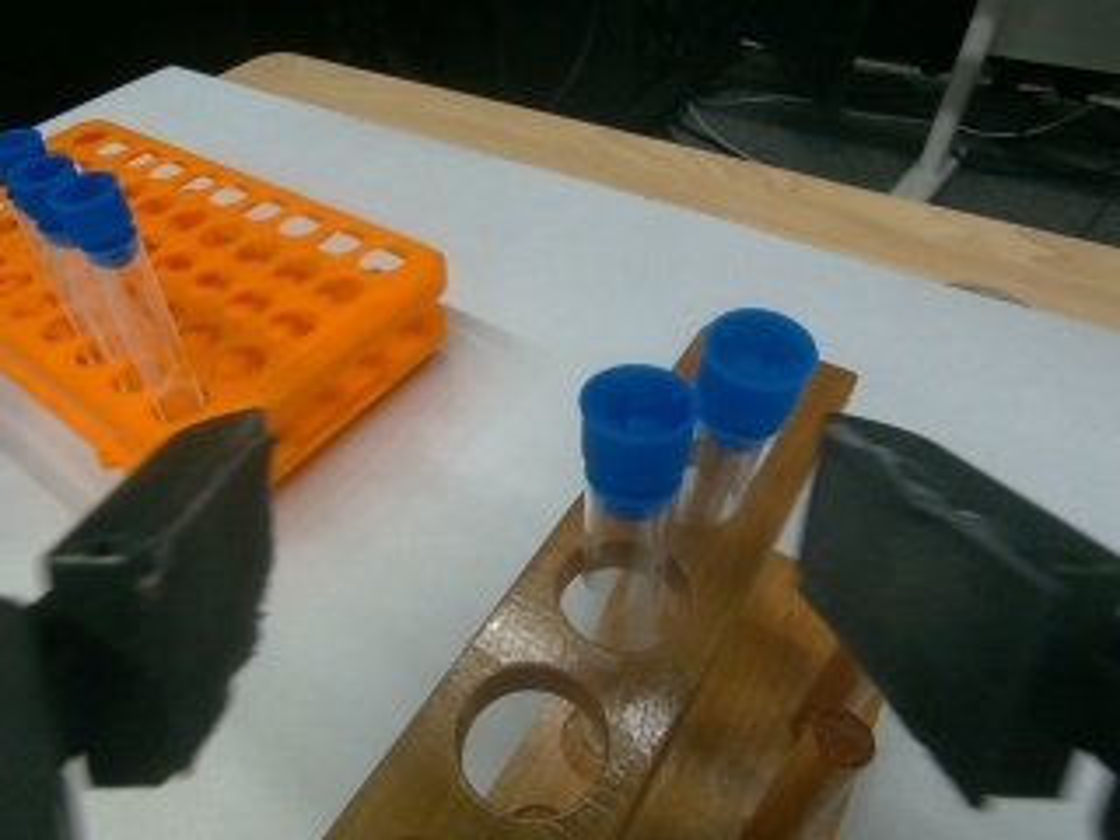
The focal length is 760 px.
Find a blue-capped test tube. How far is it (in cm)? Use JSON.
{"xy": [89, 201], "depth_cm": 17.4}
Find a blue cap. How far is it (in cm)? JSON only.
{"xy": [757, 362], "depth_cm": 11.1}
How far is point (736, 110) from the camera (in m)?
1.774
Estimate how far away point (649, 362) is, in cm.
29.5
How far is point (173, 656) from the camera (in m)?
0.068
